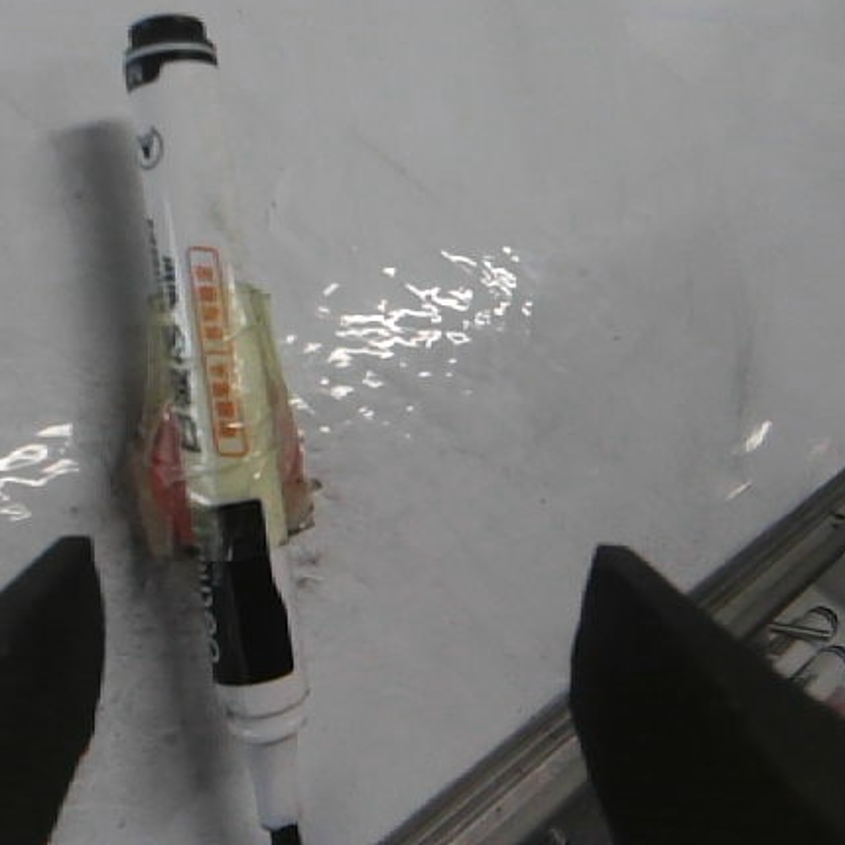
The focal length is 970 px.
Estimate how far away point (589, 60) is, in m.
0.261
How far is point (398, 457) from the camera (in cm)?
20.0
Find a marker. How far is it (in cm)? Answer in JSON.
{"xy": [209, 343], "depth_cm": 15.4}
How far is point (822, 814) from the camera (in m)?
0.065
